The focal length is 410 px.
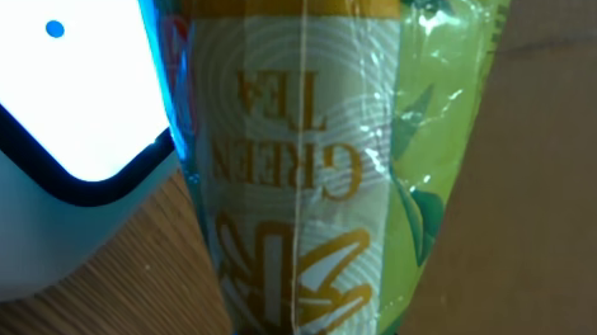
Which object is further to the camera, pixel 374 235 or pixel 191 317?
pixel 191 317

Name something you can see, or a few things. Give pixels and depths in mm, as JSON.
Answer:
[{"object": "white scanner", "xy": [15, 175], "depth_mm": 93}, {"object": "packet", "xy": [308, 136], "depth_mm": 53}]

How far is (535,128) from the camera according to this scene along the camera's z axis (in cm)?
20.5

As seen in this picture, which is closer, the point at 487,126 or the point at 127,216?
the point at 127,216

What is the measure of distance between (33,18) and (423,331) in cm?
34.6

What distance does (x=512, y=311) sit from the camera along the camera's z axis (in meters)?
0.30

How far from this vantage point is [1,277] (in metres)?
0.10

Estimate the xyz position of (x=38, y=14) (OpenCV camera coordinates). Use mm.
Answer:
(-58, -34, 92)

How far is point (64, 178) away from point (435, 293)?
280mm

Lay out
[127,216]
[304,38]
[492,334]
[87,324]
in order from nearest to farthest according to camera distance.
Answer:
[304,38]
[127,216]
[87,324]
[492,334]

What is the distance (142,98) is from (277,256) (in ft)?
0.25

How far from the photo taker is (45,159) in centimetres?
9.6

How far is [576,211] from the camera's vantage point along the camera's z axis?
0.23m

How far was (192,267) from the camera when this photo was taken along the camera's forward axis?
23.0cm

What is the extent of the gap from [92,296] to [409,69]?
6.77 inches

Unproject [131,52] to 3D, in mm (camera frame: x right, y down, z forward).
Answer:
(-45, -31, 111)

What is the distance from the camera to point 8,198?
0.09 m

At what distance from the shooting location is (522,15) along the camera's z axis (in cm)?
17.4
